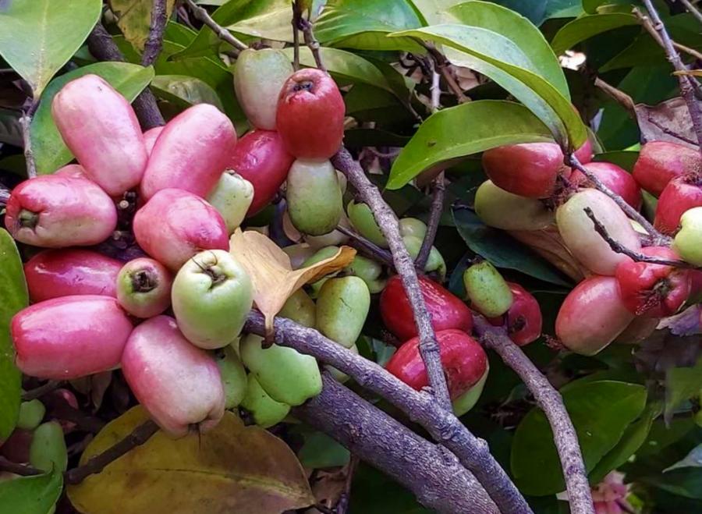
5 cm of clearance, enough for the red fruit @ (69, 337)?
yes

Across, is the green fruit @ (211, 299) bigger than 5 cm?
no

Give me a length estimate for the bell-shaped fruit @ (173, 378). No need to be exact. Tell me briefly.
Around 3 cm long.

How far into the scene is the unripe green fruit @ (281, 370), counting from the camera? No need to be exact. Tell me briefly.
36 cm or so.

